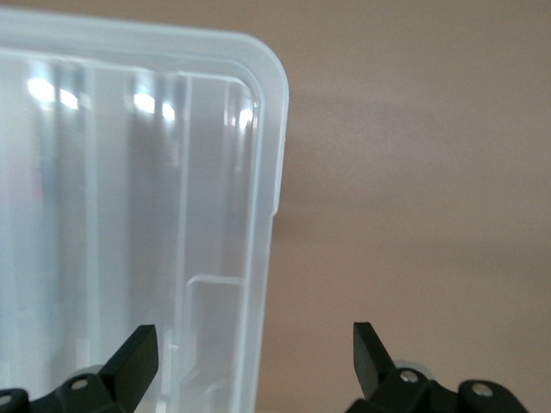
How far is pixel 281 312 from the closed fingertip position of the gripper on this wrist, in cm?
27.8

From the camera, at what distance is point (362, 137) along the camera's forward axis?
38.4 centimetres

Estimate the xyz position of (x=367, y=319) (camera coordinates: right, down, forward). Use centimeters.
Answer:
(11.6, 14.5, 43.0)

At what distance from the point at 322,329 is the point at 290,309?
0.167 feet

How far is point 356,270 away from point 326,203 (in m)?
0.094

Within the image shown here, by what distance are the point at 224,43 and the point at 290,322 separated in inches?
13.46

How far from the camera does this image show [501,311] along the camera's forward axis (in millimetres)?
424

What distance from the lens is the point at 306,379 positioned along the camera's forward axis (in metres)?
0.448

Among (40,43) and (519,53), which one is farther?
(519,53)

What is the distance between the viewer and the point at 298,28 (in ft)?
1.190

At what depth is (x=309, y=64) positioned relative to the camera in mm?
370

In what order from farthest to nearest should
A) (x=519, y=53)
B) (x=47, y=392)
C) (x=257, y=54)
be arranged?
(x=47, y=392) > (x=519, y=53) > (x=257, y=54)

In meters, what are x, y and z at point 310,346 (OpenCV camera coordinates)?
(0.043, 0.183, 0.439)

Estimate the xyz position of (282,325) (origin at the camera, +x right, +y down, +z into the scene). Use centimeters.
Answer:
(0.7, 15.4, 43.4)

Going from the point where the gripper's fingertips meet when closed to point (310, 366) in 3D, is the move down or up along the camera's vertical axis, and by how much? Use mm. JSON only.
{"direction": "down", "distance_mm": 154}

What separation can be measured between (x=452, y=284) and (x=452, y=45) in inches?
11.13

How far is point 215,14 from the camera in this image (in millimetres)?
360

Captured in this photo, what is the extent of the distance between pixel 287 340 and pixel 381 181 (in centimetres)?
23.8

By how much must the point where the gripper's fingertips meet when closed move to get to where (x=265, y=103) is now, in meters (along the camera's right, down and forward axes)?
(0.003, -0.124, 0.040)

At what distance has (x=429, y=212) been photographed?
1.313 ft

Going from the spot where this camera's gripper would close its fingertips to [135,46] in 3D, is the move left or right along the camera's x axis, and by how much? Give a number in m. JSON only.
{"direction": "left", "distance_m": 0.085}

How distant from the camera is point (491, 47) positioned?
363 millimetres

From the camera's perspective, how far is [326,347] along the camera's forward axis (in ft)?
1.439

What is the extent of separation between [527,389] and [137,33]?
603mm

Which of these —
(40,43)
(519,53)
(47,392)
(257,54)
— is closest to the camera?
(257,54)

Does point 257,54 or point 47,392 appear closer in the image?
point 257,54
